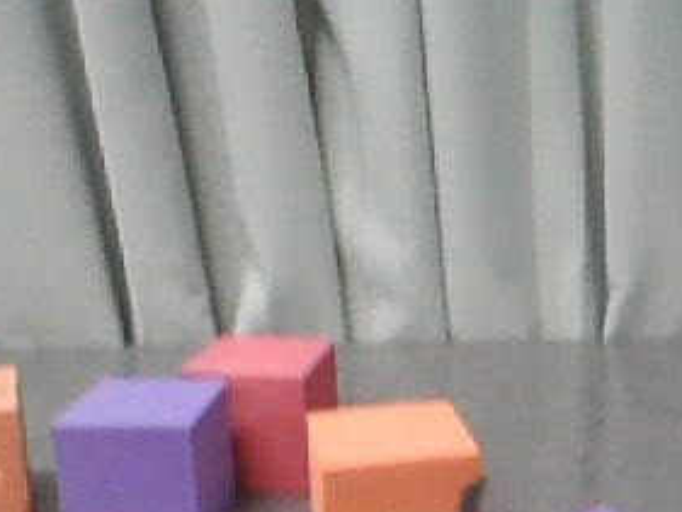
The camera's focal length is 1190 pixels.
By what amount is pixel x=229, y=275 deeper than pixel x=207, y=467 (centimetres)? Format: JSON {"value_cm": 32.0}
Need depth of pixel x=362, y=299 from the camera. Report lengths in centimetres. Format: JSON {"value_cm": 82.0}
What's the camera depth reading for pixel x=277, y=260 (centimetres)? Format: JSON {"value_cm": 80.8}
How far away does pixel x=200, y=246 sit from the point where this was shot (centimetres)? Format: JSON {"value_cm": 82.7}
